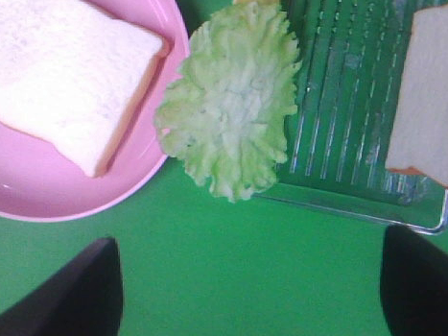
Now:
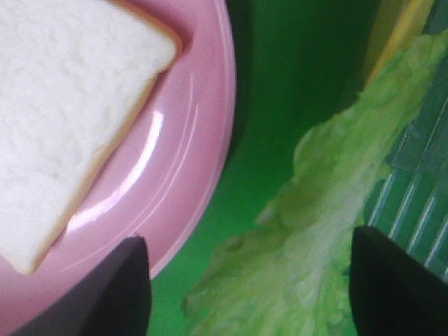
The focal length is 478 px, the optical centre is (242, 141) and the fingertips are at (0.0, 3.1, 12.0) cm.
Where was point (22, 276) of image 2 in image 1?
[89, 178]
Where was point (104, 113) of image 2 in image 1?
[129, 79]
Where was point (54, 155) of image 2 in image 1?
[104, 104]
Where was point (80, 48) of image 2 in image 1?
[115, 46]
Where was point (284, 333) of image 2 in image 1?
[219, 168]
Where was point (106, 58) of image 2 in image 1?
[128, 50]
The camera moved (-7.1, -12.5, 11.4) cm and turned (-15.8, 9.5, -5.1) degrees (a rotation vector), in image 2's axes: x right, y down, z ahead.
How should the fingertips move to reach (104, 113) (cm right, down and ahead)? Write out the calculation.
In image 1: (129, 79)
Lens distortion: small
With the camera's turn undone = (129, 79) rotated by (15.8, -9.5, 5.1) degrees = (40, -88)
Disparity in y = -88 - 113 = -201 px
Pixels from centre = -88 - 141 = -229 px
Depth = (focal length × move down - pixels from centre × move ahead) / disparity = (478 × (-12.5) - (-229) × 11.4) / (-201) = (-5975 - (-2610.6)) / (-201) = -3364.4 / (-201) = 16.7 cm
Right of the camera = (x - centre x) × depth / focal length = (104 - 242) × 16.7 / 478 = -4.8 cm
Down from the camera = (y - centre y) × depth / focal length = (113 - 141) × 16.7 / 478 = -1.0 cm
From the fingertips = (right, down, depth) - fingertips = (-4.8, -1.0, 16.7) - (0.0, 3.1, 12.0) = (-4.8, -4.1, 4.7) cm
Between the fingers? no
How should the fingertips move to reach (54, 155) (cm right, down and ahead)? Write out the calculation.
In image 1: (104, 104)
Lens distortion: small
With the camera's turn undone = (104, 104) rotated by (15.8, -9.5, 5.1) degrees = (10, -61)
Disparity in y = -61 - 155 = -216 px
Pixels from centre = -61 - 141 = -202 px
Depth = (focal length × move down - pixels from centre × move ahead) / disparity = (478 × (-12.5) - (-202) × 11.4) / (-216) = (-5975 - (-2302.8)) / (-216) = -3672.2 / (-216) = 17.0 cm
Right of the camera = (x - centre x) × depth / focal length = (54 - 242) × 17.0 / 478 = -6.7 cm
Down from the camera = (y - centre y) × depth / focal length = (155 - 141) × 17.0 / 478 = 0.5 cm
From the fingertips = (right, down, depth) - fingertips = (-6.7, 0.5, 17.0) - (0.0, 3.1, 12.0) = (-6.7, -2.6, 5.0) cm
Between the fingers? no
